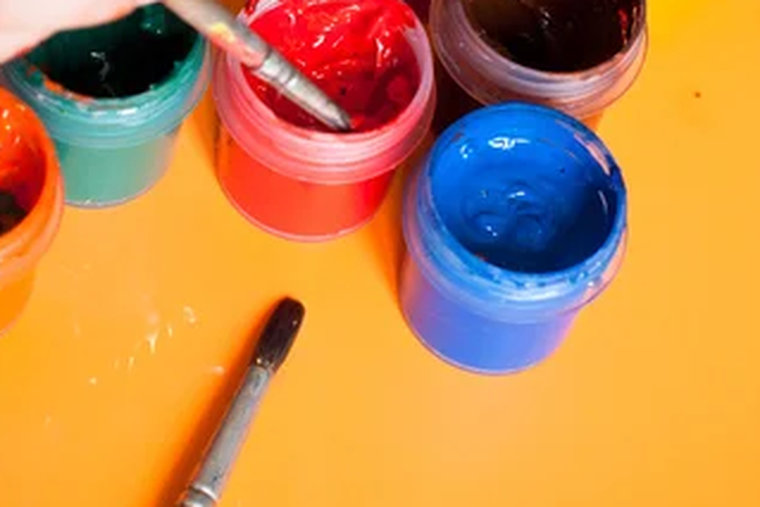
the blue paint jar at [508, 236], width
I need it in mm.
34 mm

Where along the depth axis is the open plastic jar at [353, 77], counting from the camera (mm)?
398 mm

